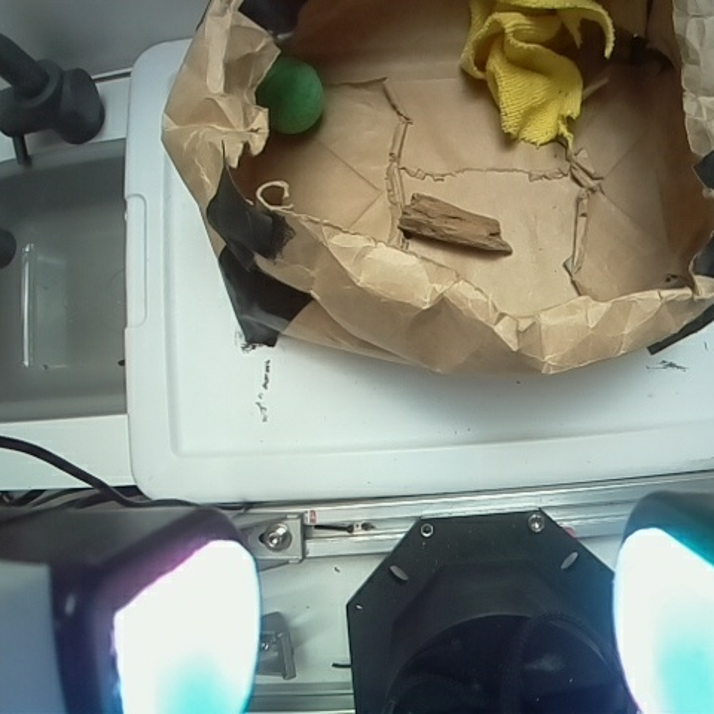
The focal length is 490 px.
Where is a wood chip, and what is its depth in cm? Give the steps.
Pixel: (454, 228)
Edges: (402, 212), (501, 235)
Size in pixels = sqrt((501 - 402)^2 + (235 - 212)^2) = 102 px
True size: about 6.0 cm
Distance from the camera = focal length * true size / size in pixels = 490 * 6.0 / 102 = 28.8 cm
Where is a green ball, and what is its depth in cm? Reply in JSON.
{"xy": [289, 94], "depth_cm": 26.5}
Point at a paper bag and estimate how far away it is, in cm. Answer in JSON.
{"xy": [417, 305], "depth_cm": 18.0}
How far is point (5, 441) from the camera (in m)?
0.308
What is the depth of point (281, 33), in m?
0.212
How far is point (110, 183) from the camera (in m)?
0.321
